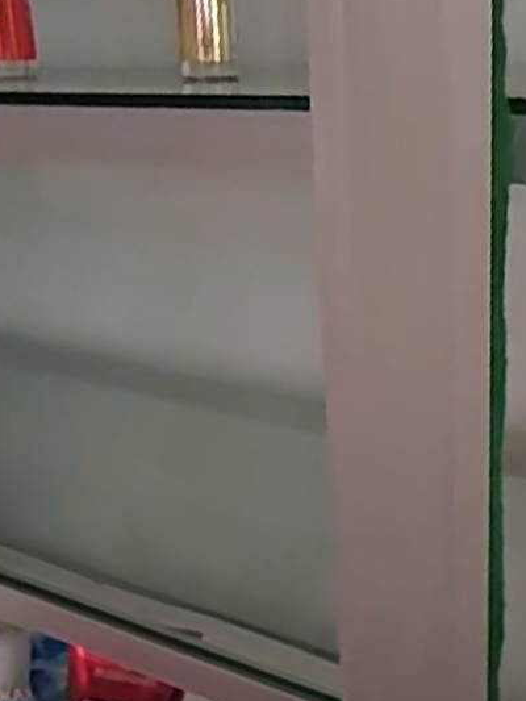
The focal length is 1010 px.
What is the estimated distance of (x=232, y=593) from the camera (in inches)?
48.88

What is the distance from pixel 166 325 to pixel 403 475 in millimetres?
908

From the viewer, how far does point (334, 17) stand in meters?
0.29

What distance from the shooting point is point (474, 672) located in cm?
32.0

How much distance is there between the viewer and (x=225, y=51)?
0.51 meters

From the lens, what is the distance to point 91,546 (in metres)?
1.18

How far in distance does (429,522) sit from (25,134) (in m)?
0.84

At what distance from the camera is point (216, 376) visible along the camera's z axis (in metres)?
1.24

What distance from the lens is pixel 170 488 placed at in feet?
4.01

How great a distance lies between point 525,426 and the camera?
0.57 meters

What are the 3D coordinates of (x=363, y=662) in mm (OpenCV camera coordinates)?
(35, 109, 350)

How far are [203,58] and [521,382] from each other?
0.803 ft

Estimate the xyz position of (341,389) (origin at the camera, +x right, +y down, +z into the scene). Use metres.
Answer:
(0.026, 0.013, 0.327)

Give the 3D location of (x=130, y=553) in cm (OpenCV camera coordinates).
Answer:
(-15.3, 23.8, 120.2)

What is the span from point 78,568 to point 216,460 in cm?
20.4

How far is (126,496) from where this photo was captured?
47.25 inches

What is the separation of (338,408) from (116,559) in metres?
0.91

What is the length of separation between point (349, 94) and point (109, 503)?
952 millimetres
